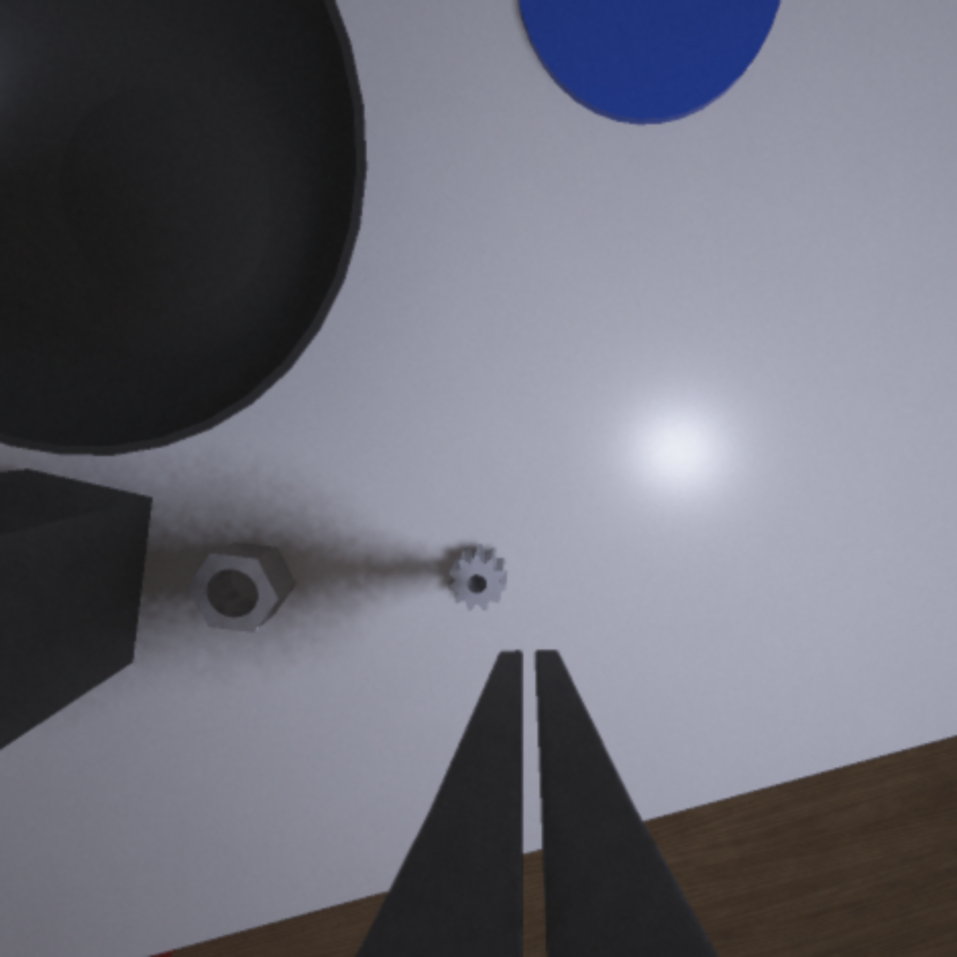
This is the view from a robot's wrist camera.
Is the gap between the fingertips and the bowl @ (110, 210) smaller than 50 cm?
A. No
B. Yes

B

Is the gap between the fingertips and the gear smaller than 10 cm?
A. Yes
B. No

A

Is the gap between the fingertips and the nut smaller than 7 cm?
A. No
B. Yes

A

